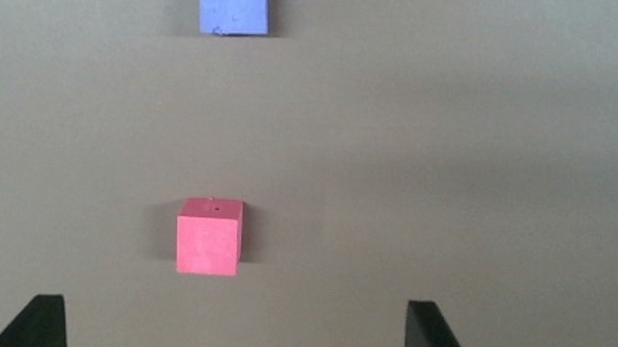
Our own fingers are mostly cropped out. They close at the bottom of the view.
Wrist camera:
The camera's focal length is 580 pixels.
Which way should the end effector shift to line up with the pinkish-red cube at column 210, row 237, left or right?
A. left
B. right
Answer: A.
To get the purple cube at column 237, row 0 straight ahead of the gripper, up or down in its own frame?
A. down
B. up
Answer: B.
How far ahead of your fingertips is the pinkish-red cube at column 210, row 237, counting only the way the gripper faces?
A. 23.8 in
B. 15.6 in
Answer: B.
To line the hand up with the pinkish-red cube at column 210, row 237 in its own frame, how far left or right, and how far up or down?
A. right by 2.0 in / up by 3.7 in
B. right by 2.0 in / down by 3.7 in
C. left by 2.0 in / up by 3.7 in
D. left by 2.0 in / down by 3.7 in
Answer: D.
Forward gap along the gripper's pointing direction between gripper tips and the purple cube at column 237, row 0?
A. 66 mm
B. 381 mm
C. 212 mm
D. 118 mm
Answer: B.
